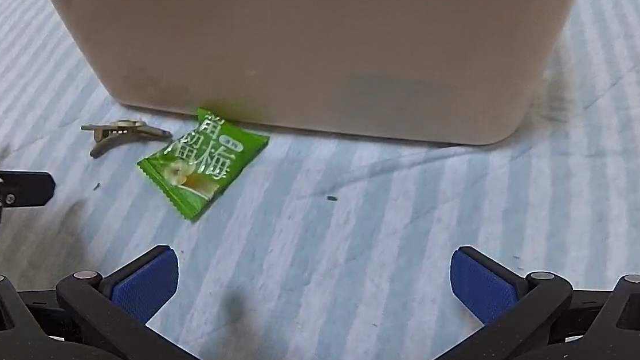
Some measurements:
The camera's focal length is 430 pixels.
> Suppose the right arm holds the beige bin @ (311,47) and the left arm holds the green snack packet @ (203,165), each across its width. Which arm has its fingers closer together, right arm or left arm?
Left arm
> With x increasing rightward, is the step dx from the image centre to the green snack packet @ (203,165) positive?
No
